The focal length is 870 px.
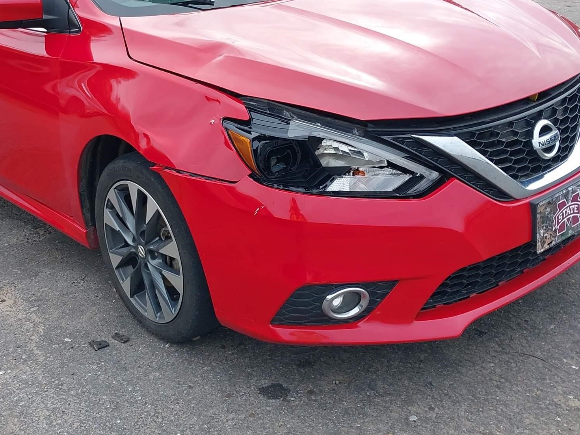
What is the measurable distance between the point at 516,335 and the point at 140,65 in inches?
67.1

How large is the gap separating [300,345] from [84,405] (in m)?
0.80

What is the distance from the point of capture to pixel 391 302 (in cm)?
281

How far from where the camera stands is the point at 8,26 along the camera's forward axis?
353cm

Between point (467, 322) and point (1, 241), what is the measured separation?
8.45 ft

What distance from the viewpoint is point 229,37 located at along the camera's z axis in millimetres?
3026

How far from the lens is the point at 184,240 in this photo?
2988 millimetres

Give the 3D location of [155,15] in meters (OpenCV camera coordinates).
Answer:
(-0.52, -0.78, 3.29)

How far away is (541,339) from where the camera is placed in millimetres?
3305

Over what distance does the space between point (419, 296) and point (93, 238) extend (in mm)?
1498

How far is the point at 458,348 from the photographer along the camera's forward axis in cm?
329

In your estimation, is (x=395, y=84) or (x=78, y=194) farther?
(x=78, y=194)

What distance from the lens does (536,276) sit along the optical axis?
3.08 metres

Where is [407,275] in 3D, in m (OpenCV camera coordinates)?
(0.36, 0.18, 2.74)

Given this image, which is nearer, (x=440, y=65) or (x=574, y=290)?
(x=440, y=65)

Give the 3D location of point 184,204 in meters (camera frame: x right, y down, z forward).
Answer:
(-0.36, -0.04, 2.90)

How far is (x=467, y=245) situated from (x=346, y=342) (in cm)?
49

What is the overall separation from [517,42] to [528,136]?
17.1 inches

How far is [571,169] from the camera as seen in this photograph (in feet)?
9.92

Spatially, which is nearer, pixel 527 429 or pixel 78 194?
pixel 527 429

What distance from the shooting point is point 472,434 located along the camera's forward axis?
2827 mm
